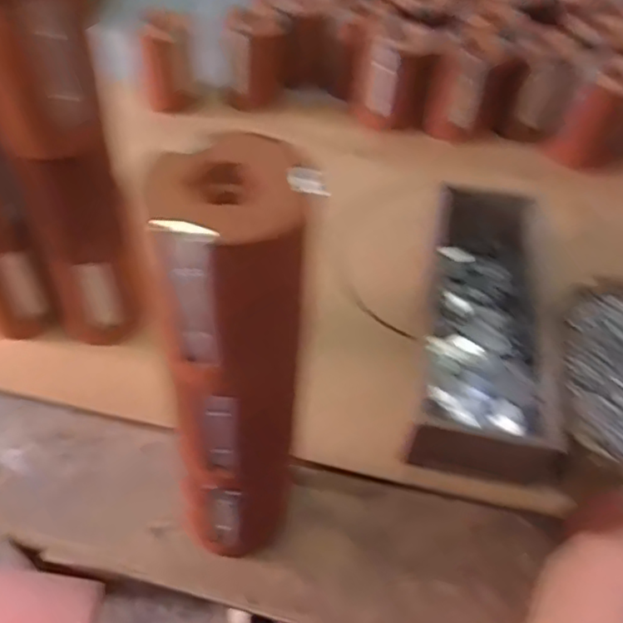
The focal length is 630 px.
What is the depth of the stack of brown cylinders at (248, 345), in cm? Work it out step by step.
Opposite edges: (234, 132), (234, 556)
Actual size ≈ 24.9 cm
Size in the image = 556 - 132 = 424 px
Depth = focal length × actual size / size in the image = 630 × 24.9 / 424 = 37.0 cm
